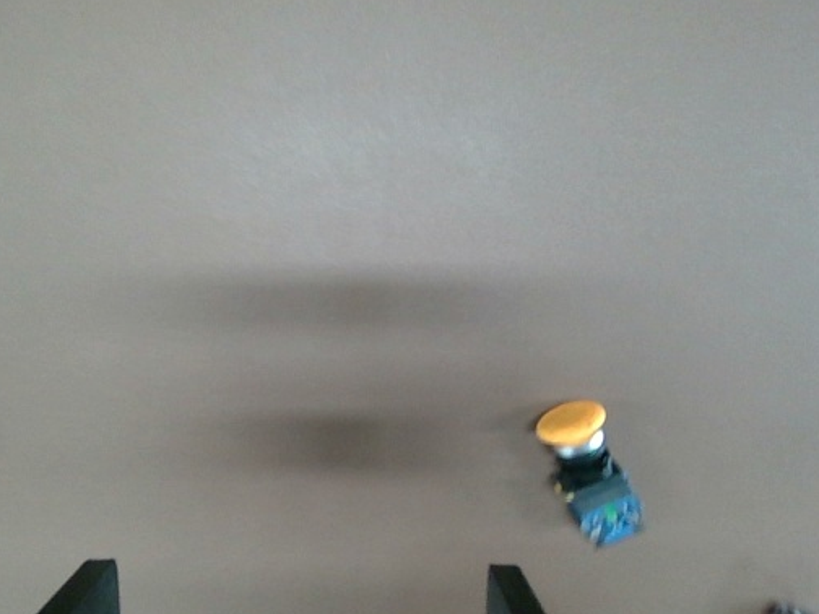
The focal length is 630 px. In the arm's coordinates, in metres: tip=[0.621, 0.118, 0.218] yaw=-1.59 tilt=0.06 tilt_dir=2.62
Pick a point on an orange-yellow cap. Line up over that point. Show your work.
Orange-yellow cap: pixel (571, 423)
Spot straight below the gripper: (339, 390)
Gap right in the picture ≈ 0.132 m
Gap up in the picture ≈ -0.015 m
Picture right, in the arm's axes = (cos(yaw), sin(yaw)) = (cos(-1.59), sin(-1.59)) = (-0.019, -1.000)
Picture up, in the arm's axes = (-sin(yaw), cos(yaw)) = (1.000, -0.019)
Move = gap right × picture right + gap up × picture up = 0.132 × (-0.019, -1.000) + (-0.015) × (1.000, -0.019) = (-0.018, -0.132) m
New position = tip + move = (0.621, 0.118) + (-0.018, -0.132) = (0.603, -0.014) m
Distance to move = √((-0.018)² + (-0.132)²) = 0.133 m
Already lined up (within 0.02 m)? 0.133 ≥ 0.02, so no
